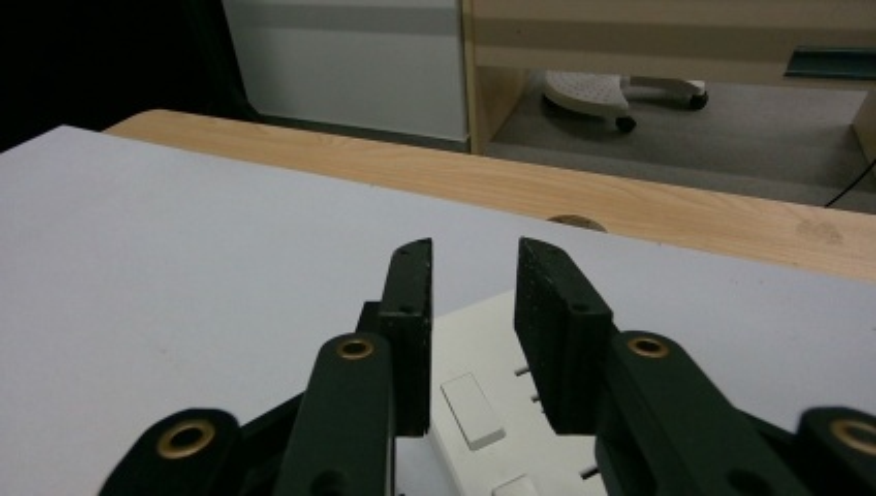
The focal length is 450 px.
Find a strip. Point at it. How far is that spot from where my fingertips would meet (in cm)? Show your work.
Where the fingertips would meet: pixel (472, 273), depth ≈ 11.2 cm
Strip: pixel (476, 414), depth ≈ 16.7 cm
Forward = object depth - fingertip depth = 16.7 - 11.2 = 5.5 cm
Right of the fingertips ≈ 0.6 cm
Down from the fingertips ≈ 5.6 cm
Straight-line distance = sqrt(forward^2 + right^2 + down^2) = sqrt(5.5^2 + 0.6^2 + 5.6^2) = 7.9 cm
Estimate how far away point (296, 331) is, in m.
0.24
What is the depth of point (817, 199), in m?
1.24
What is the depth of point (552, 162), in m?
1.50
